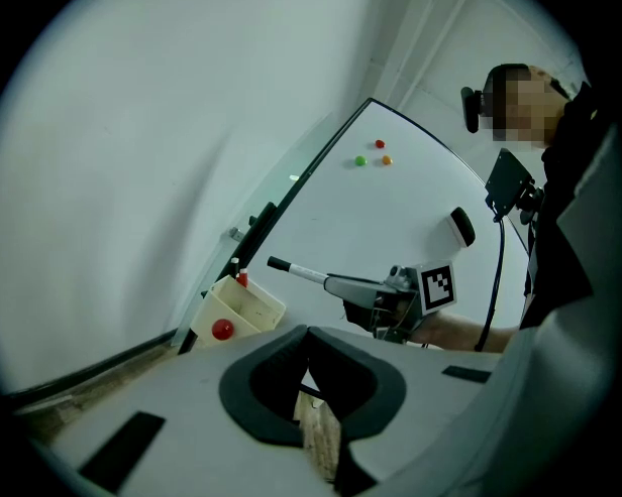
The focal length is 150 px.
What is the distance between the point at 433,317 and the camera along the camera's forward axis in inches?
6.72

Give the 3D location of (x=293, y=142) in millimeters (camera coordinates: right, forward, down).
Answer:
(-115, 914, -723)

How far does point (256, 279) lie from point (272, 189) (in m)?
0.789

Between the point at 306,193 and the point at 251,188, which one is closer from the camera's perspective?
the point at 306,193

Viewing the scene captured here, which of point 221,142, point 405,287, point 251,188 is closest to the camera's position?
point 405,287

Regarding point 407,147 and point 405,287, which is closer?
point 405,287

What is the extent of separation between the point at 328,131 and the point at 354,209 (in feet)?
3.681

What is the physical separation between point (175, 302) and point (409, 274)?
1042 mm

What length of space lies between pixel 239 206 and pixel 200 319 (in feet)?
2.495

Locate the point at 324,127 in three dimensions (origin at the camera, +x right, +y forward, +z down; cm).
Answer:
(12.0, 106.8, -100.0)

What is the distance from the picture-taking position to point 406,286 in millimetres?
189

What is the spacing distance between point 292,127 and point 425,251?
97.5 cm

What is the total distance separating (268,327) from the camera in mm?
229

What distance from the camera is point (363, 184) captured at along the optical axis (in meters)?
0.339

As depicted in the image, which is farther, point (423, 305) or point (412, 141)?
point (412, 141)

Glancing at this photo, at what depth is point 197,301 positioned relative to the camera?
0.746 metres

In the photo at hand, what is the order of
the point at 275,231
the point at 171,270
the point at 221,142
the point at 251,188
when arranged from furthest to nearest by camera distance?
the point at 251,188, the point at 171,270, the point at 221,142, the point at 275,231

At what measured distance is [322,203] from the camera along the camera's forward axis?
1.074 ft

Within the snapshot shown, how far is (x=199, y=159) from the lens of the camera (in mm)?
418

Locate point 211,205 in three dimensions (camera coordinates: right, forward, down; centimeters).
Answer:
(-45.4, 61.0, -20.2)

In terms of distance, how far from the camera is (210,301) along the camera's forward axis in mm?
194

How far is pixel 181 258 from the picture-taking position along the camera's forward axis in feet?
1.899

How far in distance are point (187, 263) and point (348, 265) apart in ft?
2.528
